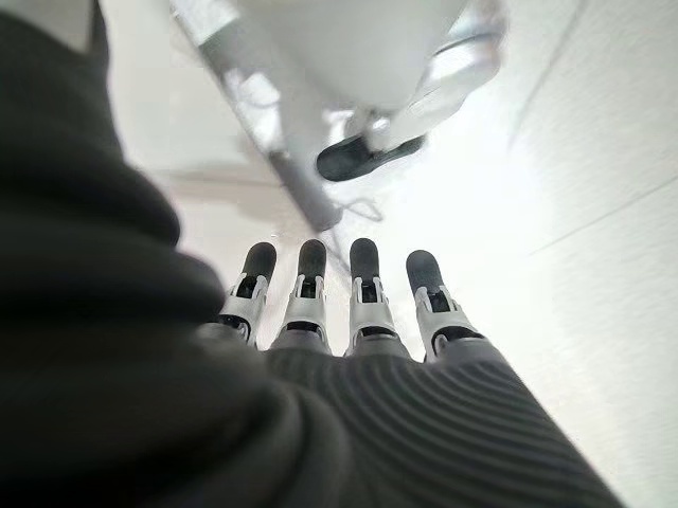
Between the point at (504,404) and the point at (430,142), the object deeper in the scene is the point at (430,142).
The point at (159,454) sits 1.8 inches from the camera.
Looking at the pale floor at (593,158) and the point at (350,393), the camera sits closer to the point at (350,393).
